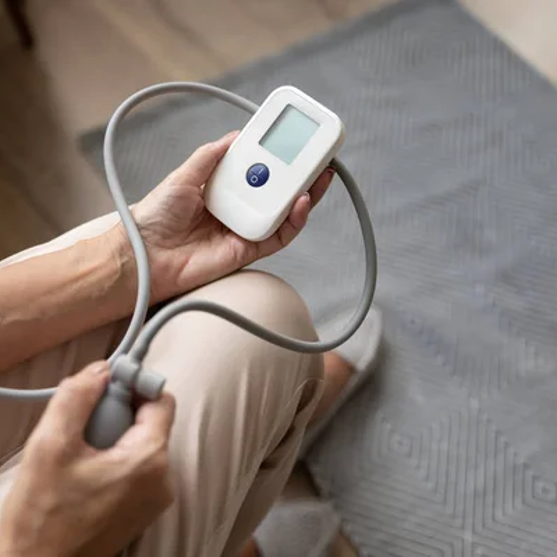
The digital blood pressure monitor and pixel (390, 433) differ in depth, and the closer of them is the digital blood pressure monitor.
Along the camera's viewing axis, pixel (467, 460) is 115 cm out.
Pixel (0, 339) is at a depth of 85 cm.
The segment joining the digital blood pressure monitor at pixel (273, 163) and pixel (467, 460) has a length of 39 cm.
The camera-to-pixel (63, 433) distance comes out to 71 cm.
